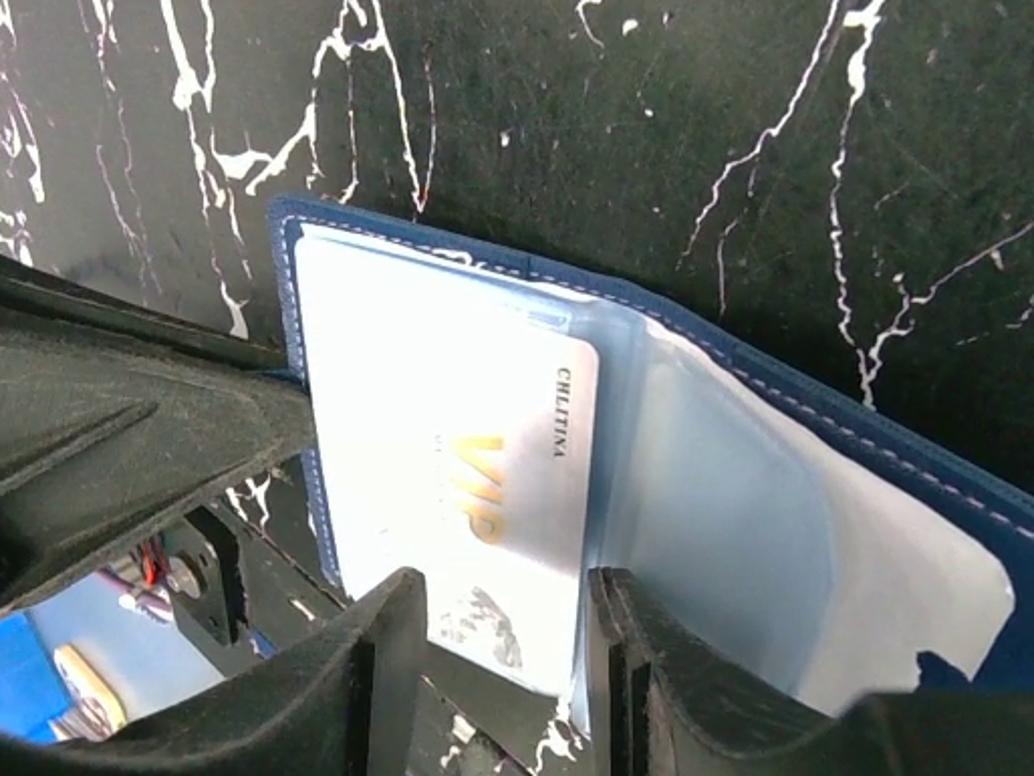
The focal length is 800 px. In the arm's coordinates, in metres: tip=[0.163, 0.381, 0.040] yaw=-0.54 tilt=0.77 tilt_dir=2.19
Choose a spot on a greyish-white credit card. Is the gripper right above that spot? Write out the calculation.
Greyish-white credit card: at (456, 494)
Spot straight below the gripper: (535, 558)
Gap right in the image ≈ -0.019 m
Gap up in the image ≈ 0.008 m
Image right, in the arm's axes = (cos(yaw), sin(yaw)) = (cos(-0.54), sin(-0.54)) = (0.858, -0.514)
Image up, in the arm's axes = (-sin(yaw), cos(yaw)) = (0.514, 0.858)
Move = gap right · image right + gap up · image up = -0.019 · (0.858, -0.514) + 0.008 · (0.514, 0.858) = (-0.012, 0.017) m
Target = tip + move = (0.163, 0.381) + (-0.012, 0.017) = (0.151, 0.398) m
Length of the move = √((-0.012)² + 0.017²) = 0.021 m
Lined up (within 0.02 m)? 0.021 ≥ 0.02, so no
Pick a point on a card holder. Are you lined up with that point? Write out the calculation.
Card holder: at (809, 525)
Spot straight below the gripper: (535, 558)
Gap right in the image ≈ 0.050 m
Gap up in the image ≈ 0.033 m
Image right, in the arm's axes = (cos(yaw), sin(yaw)) = (cos(-0.54), sin(-0.54)) = (0.858, -0.514)
Image up, in the arm's axes = (-sin(yaw), cos(yaw)) = (0.514, 0.858)
Move = gap right · image right + gap up · image up = 0.050 · (0.858, -0.514) + 0.033 · (0.514, 0.858) = (0.060, 0.003) m
Target = tip + move = (0.163, 0.381) + (0.060, 0.003) = (0.223, 0.384) m
Length of the move = √(0.060² + 0.003²) = 0.060 m
Lined up (within 0.02 m)? 0.060 ≥ 0.02, so no
